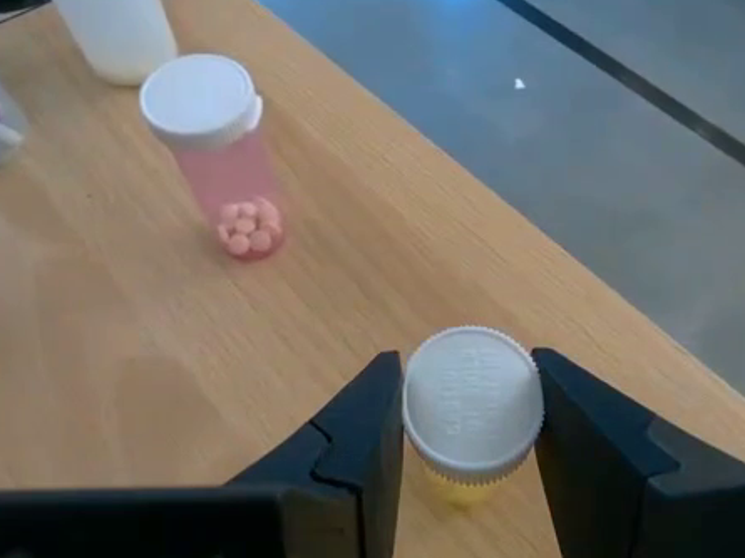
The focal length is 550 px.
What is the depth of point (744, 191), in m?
1.493
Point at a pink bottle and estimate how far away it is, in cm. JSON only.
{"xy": [228, 155], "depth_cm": 13.2}
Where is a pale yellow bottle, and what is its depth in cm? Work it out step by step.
Pixel: (467, 418)
Edge pixels: (431, 336), (513, 470)
Span in pixels = sqrt((513 - 431)**2 + (470 - 336)**2) = 157 px
Actual span ~ 2.7 cm
Depth = focal length * actual span / span in pixels = 550 * 2.7 / 157 = 9.5 cm
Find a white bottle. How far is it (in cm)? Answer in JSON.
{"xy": [114, 19], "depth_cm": 18.6}
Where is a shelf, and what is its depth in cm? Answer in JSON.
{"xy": [71, 329], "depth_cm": 16.7}
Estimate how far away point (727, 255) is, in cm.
139.0
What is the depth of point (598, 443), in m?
0.070
